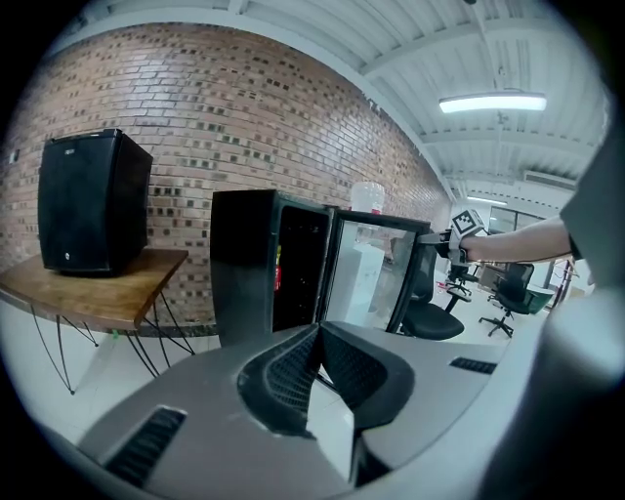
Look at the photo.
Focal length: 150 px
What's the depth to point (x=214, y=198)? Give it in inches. about 19.3 inches
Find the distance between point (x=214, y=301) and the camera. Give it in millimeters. about 576 millimeters
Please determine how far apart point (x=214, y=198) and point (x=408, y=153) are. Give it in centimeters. about 251.1 centimeters
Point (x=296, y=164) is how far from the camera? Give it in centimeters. about 101.2 centimeters
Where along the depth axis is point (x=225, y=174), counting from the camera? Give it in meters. about 0.781 meters
